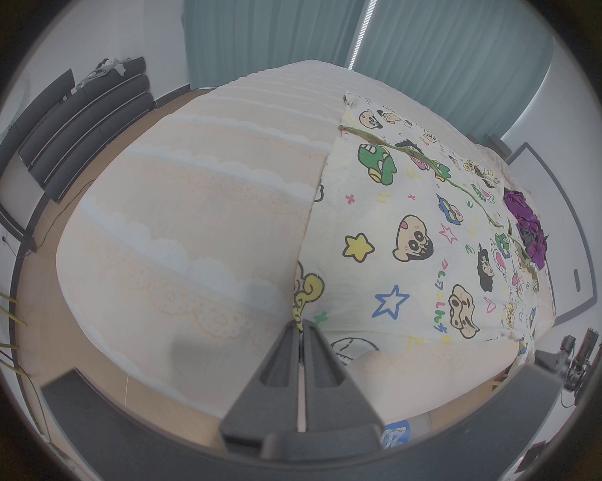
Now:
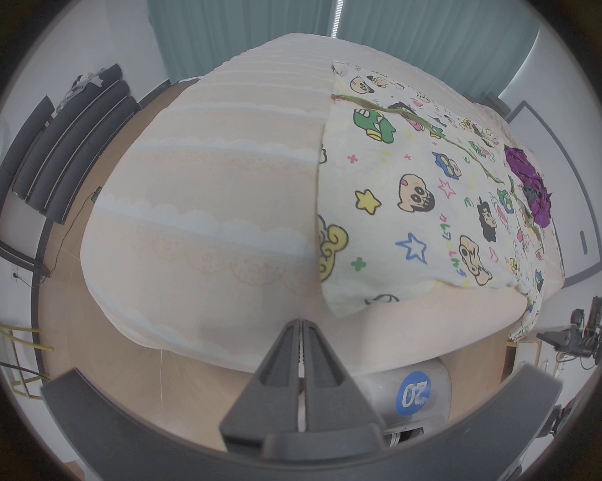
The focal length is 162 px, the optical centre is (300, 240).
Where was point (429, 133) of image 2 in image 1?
[433, 173]
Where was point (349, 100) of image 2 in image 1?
[356, 134]
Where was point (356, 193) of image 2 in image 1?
[347, 238]
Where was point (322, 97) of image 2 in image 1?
[329, 127]
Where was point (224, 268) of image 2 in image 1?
[187, 311]
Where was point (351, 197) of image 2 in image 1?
[339, 243]
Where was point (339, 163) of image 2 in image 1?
[335, 203]
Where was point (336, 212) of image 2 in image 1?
[319, 259]
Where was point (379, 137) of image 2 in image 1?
[379, 178]
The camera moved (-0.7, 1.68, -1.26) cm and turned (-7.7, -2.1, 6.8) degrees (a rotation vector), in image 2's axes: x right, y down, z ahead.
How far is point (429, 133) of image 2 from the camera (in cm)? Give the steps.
Same point in image 1: (433, 173)
Lens distortion: too large to triangulate
Depth by eye ≈ 16.0 cm
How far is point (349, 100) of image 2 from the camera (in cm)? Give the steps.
Same point in image 1: (356, 134)
Lens distortion: too large to triangulate
Depth by eye ≈ 17.1 cm
